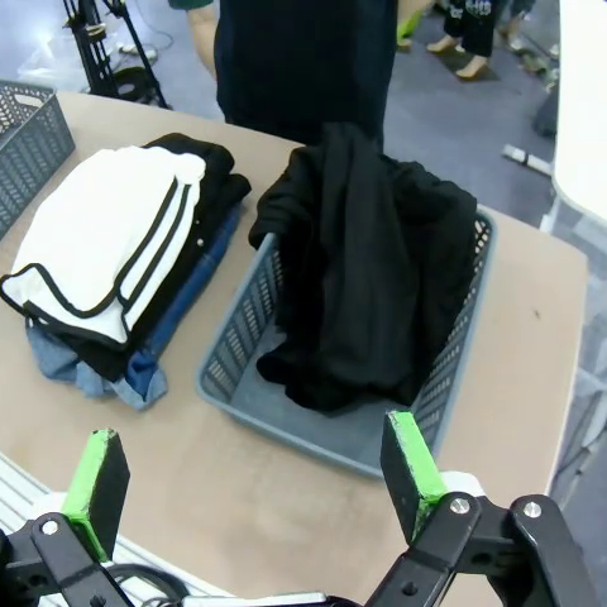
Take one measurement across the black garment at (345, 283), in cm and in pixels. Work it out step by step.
Real span: about 28.8 cm
Edge pixels: (285, 392), (413, 163)
Apparent span = sqrt((413 - 285)^2 + (392 - 163)^2) = 262 px
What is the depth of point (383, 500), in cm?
46.1
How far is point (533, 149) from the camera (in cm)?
181.1
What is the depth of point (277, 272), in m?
0.502
